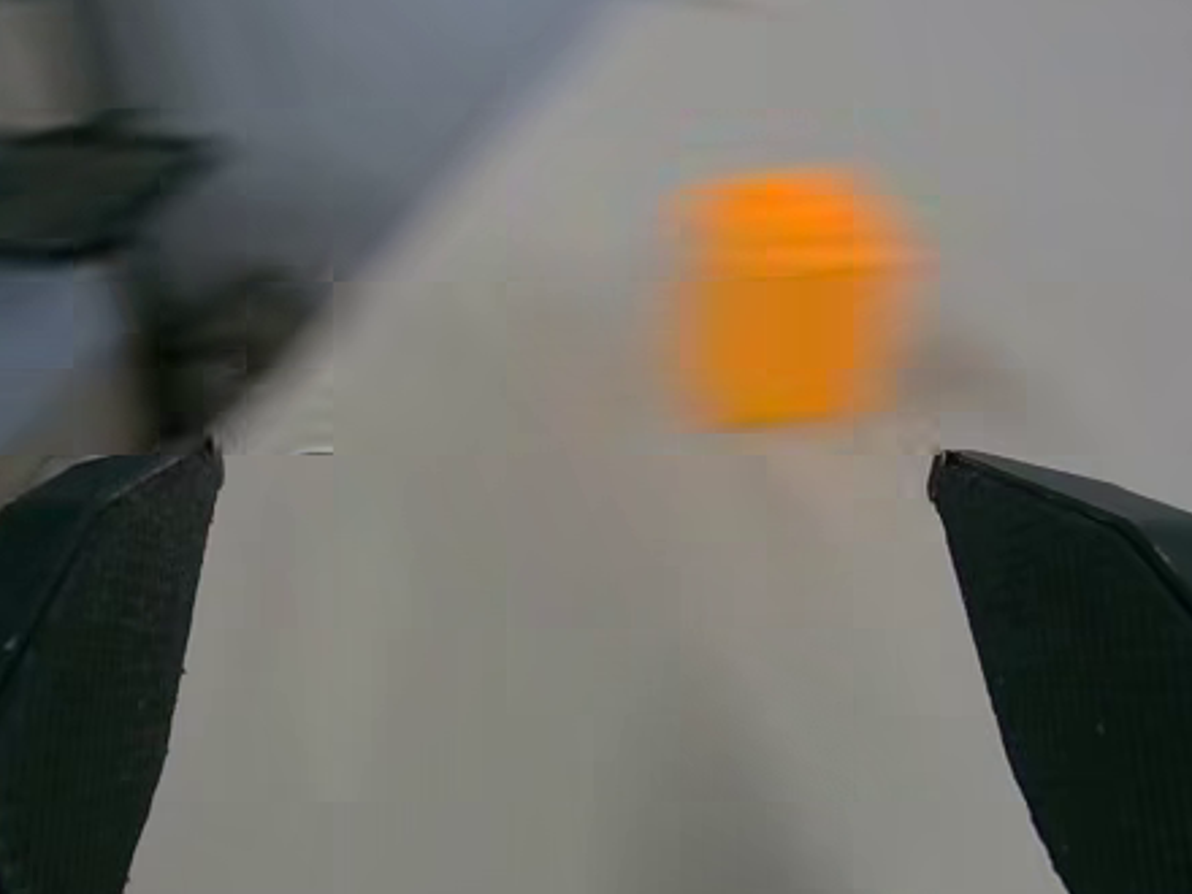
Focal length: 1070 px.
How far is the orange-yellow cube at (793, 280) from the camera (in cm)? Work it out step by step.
Real size ≈ 4.9 cm
Opposite edges: (793, 172), (793, 421)
Apparent size = 421 - 172 = 249 px
Depth = focal length × real size / apparent size = 1070 × 4.9 / 249 = 21.1 cm
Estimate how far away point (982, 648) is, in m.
0.09
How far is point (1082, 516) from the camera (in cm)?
7.9
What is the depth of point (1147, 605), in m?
0.07
